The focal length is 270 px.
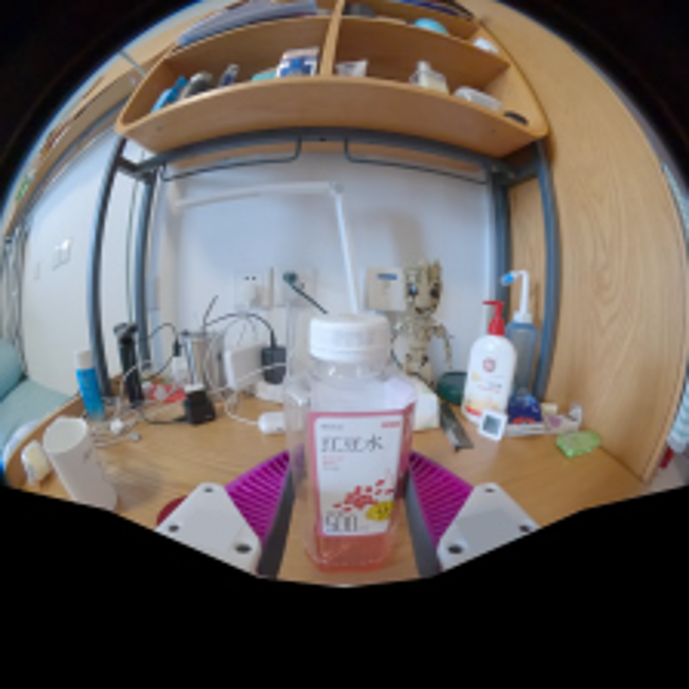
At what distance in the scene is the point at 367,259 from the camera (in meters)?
0.547

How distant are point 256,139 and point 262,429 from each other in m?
0.494

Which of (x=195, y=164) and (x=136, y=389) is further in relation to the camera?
(x=195, y=164)

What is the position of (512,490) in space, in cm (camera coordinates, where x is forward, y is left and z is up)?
(22.6, -19.0, -16.8)

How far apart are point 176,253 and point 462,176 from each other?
2.090 ft

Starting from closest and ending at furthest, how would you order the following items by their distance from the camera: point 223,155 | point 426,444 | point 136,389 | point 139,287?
point 426,444 < point 136,389 < point 223,155 < point 139,287

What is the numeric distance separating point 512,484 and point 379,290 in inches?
16.10

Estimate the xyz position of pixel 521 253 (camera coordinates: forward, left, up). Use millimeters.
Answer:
(481, -392, 201)

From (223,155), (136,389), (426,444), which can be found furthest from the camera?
(223,155)

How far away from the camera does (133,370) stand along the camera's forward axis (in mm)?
369

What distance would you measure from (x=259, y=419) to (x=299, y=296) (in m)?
0.273

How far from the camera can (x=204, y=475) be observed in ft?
0.834

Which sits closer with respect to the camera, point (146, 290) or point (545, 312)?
point (545, 312)

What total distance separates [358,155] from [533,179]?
38.9cm

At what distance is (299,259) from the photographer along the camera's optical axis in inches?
20.91

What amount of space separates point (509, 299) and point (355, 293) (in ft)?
1.208

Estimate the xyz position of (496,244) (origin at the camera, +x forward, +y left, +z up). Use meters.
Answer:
(0.529, -0.355, 0.233)

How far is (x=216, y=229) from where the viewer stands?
0.499 meters

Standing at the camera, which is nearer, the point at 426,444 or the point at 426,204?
the point at 426,444

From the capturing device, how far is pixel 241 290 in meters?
0.530

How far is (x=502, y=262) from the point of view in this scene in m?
0.524

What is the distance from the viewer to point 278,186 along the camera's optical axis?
0.408 meters

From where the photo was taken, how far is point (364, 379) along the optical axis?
11.5 cm
